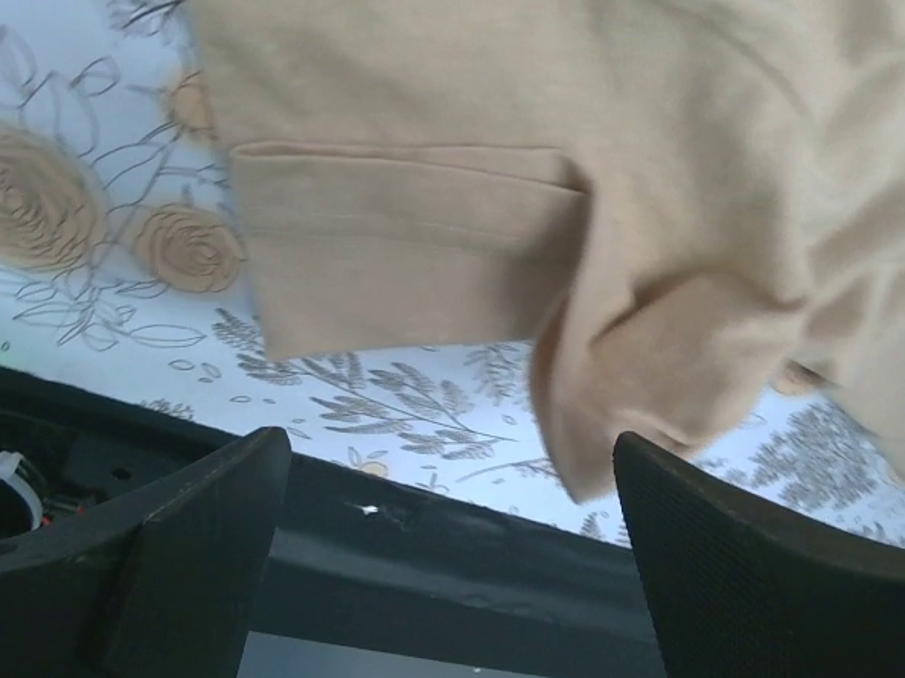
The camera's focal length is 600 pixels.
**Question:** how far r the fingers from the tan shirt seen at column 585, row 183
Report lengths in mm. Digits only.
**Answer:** 79

